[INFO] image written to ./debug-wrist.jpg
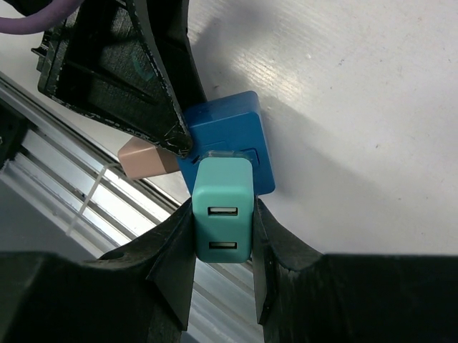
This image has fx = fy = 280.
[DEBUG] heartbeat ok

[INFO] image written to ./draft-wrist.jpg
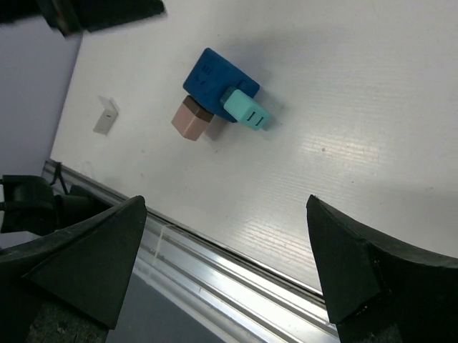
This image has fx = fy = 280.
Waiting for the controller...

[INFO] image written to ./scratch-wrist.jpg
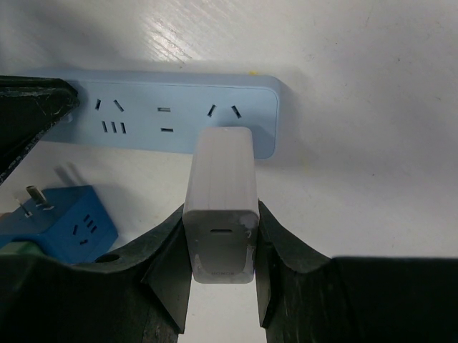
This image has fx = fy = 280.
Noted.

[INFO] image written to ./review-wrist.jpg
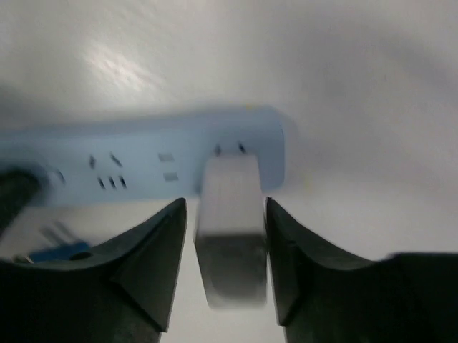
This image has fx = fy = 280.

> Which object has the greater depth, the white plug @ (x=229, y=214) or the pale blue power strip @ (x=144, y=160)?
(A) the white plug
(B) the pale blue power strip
(B) the pale blue power strip
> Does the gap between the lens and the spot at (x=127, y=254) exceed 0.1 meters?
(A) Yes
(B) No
(B) No
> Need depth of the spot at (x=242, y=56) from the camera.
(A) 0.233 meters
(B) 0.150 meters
(B) 0.150 meters
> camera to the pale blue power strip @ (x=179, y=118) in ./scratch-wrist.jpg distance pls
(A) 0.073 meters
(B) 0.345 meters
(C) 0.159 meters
(C) 0.159 meters
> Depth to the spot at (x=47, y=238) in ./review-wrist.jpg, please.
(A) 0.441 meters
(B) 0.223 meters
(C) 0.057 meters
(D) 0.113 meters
(B) 0.223 meters
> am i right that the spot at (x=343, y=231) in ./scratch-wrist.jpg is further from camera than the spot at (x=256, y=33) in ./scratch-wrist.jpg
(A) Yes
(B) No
(A) Yes
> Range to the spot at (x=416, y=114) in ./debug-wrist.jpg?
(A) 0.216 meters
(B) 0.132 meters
(A) 0.216 meters
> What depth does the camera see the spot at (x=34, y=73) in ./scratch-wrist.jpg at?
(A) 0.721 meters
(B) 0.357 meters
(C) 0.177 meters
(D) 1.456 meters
(C) 0.177 meters
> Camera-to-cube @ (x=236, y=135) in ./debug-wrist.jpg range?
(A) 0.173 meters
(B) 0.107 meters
(A) 0.173 meters
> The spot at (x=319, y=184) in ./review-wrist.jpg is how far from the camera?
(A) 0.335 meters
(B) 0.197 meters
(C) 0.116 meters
(B) 0.197 meters
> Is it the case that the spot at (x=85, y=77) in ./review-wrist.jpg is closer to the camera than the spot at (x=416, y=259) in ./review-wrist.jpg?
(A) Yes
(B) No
(B) No
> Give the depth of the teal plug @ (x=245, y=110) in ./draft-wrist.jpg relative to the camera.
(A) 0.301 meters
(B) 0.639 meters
(A) 0.301 meters
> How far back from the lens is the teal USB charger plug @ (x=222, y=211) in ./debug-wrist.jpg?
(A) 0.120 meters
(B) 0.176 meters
(A) 0.120 meters
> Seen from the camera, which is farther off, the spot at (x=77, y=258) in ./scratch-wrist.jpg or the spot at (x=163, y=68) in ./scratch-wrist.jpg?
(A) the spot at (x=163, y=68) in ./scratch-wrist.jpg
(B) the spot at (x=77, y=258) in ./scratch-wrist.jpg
(B) the spot at (x=77, y=258) in ./scratch-wrist.jpg
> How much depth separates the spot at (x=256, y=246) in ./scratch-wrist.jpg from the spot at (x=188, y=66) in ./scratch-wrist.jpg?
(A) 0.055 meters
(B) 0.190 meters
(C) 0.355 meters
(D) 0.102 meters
(A) 0.055 meters
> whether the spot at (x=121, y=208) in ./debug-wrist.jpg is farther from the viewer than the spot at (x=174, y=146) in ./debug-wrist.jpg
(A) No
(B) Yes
(B) Yes
